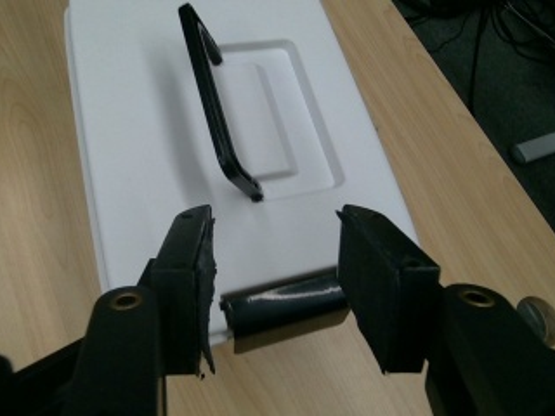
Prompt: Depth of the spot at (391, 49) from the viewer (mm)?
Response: 477 millimetres.

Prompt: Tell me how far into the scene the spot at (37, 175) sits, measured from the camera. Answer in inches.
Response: 12.8 inches.

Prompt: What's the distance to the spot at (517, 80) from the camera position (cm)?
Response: 148.0 centimetres.

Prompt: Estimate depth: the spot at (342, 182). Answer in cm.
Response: 22.9 centimetres.

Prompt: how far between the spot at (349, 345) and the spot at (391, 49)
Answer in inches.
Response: 14.0 inches.

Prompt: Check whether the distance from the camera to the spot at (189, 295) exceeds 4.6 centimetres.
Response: Yes.

